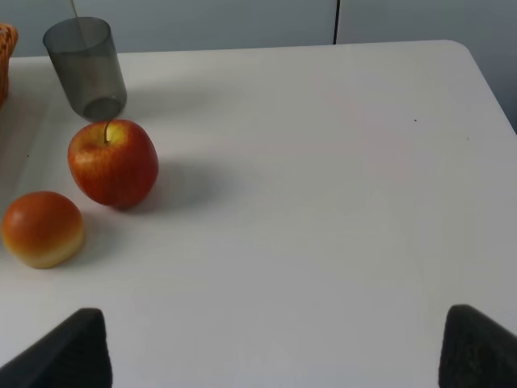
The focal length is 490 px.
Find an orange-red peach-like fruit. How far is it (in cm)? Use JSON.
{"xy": [42, 228], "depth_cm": 40.0}
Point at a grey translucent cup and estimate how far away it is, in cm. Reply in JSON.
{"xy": [86, 67], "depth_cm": 51.2}
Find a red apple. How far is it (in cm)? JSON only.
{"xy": [112, 162], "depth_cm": 42.8}
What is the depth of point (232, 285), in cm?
41.6
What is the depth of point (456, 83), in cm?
59.5
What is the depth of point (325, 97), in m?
0.58
